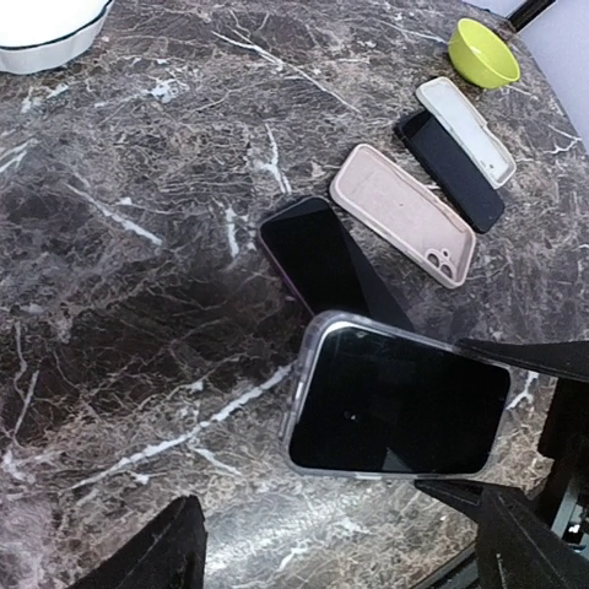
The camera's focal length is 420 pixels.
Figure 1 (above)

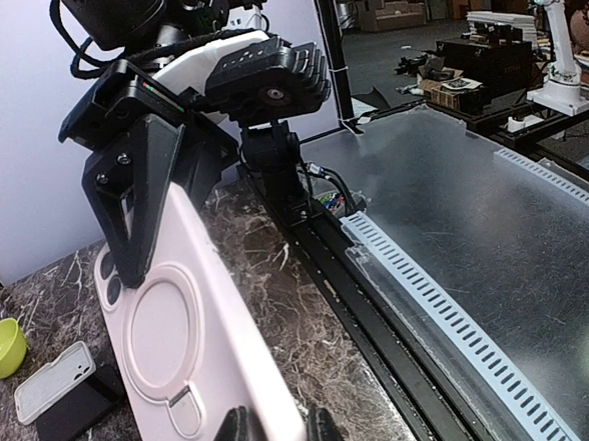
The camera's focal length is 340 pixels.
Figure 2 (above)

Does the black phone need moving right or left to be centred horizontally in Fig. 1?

left

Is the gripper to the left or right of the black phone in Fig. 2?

right

